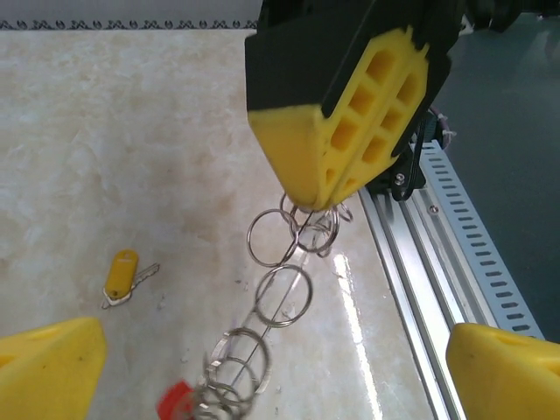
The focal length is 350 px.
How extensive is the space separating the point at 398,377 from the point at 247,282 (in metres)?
0.15

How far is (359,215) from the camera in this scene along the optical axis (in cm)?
37.7

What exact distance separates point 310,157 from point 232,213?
260 mm

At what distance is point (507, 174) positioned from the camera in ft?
1.40

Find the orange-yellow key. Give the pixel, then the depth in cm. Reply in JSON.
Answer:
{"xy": [122, 276], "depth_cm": 31.4}

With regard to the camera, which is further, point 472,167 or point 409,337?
point 472,167

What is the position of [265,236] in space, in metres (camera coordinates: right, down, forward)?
(-0.009, 0.024, 0.353)

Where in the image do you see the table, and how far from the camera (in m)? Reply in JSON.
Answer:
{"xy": [131, 131], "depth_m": 0.416}

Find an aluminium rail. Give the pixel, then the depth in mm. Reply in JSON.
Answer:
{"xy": [446, 245], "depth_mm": 365}

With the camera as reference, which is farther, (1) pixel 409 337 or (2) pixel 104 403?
(1) pixel 409 337

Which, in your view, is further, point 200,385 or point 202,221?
point 202,221

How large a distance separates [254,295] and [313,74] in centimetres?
24.8

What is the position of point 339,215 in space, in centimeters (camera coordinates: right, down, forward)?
(7.1, 0.3, 37.5)

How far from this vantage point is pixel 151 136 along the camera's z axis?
41.5 cm

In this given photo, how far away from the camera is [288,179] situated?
126 millimetres

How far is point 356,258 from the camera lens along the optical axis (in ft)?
1.14

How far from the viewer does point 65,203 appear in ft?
1.17

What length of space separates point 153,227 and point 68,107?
21.7 cm

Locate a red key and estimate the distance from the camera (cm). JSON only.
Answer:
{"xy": [174, 403], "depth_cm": 26.7}

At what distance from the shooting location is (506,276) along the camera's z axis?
13.78 inches

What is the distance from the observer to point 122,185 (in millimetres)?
374
